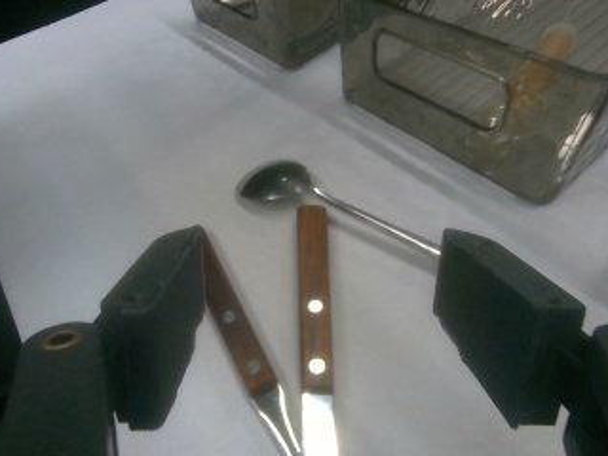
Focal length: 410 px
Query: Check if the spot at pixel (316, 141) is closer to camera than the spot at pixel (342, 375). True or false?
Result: False
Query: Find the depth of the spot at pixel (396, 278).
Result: Roughly 203 millimetres
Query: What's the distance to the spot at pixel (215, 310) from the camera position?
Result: Roughly 191 millimetres
